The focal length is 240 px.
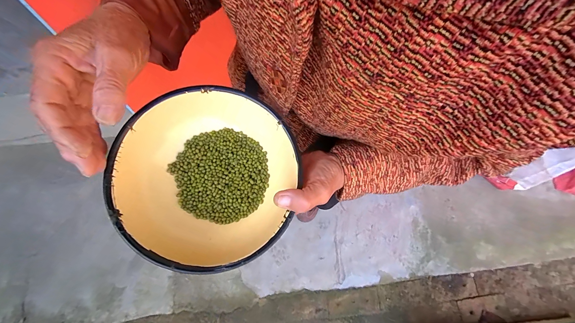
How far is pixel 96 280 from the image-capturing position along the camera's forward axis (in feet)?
3.228

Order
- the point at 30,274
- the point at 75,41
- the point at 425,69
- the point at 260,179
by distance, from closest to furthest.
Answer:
1. the point at 425,69
2. the point at 75,41
3. the point at 260,179
4. the point at 30,274

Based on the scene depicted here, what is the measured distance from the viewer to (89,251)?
1.019m

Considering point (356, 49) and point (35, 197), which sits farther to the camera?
point (35, 197)

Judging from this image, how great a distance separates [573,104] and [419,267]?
3.826ft

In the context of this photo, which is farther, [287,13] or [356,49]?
[287,13]

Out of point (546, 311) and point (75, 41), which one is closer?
point (75, 41)

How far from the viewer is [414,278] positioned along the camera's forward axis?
1094 millimetres

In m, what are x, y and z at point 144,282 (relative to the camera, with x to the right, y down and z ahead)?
(-0.596, 0.502, 1.009)

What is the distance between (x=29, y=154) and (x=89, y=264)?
0.637m

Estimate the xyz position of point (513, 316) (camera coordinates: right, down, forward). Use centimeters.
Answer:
(97.0, 66.6, 104.3)

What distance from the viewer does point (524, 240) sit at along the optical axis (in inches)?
43.61

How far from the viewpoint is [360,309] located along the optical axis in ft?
3.502

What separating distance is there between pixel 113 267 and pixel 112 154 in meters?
1.072

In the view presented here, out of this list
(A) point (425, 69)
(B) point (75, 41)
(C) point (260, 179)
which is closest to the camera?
(A) point (425, 69)

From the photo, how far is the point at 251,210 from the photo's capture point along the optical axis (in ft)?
0.918

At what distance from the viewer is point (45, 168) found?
3.723ft

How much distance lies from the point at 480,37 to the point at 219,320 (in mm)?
1226

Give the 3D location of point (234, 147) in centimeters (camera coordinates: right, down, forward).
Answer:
(-6.4, -1.6, 29.4)

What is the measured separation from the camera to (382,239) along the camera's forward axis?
112.9 cm

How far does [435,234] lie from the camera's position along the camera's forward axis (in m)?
1.119

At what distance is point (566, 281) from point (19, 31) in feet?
7.423

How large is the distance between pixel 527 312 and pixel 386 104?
147.2cm
